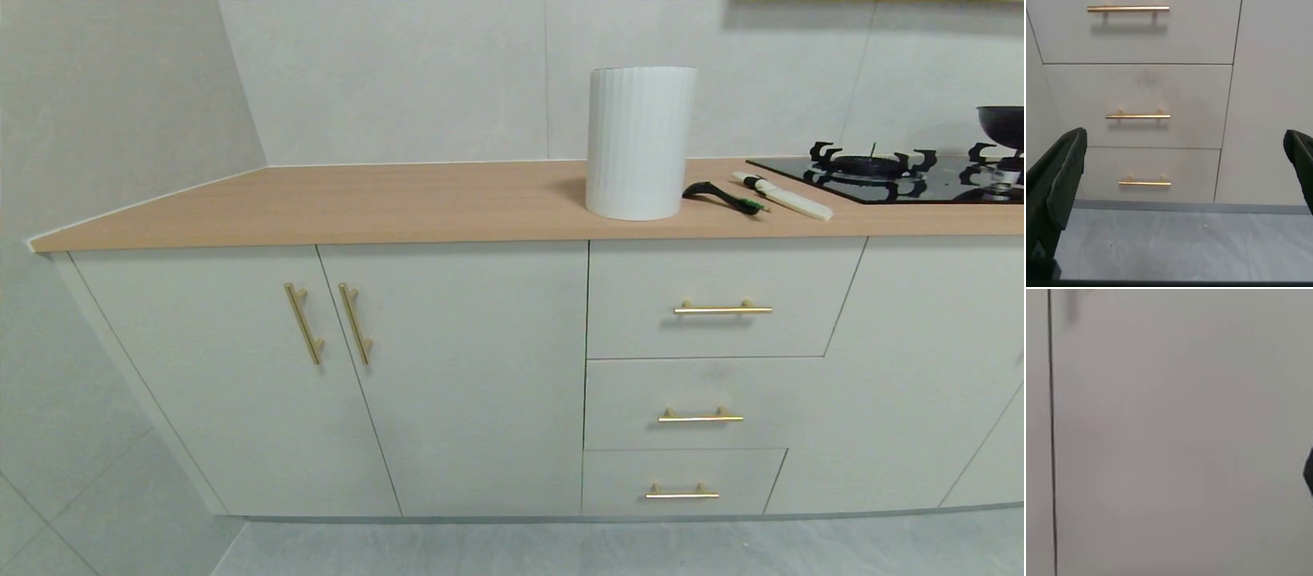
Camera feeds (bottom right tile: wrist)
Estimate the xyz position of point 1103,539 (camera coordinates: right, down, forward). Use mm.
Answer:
(-88, 141, 726)

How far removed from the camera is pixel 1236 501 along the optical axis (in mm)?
715

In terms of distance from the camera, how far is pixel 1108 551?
73.9 cm

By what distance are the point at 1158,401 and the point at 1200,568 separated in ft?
0.900

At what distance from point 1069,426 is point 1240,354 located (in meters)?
0.197

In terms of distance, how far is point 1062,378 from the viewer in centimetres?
59.3

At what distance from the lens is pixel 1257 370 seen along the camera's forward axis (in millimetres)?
618

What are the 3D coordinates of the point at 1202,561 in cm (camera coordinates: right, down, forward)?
(4.3, 17.7, 77.0)

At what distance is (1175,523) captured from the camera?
724mm

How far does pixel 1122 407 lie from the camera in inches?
24.50

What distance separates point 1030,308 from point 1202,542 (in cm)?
38.0

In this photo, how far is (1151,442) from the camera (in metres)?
0.651

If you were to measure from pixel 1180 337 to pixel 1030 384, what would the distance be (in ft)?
0.537

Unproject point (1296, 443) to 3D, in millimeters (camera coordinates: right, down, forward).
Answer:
(141, 15, 677)

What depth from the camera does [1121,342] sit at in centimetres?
58.1

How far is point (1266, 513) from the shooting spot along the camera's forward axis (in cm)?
73.1
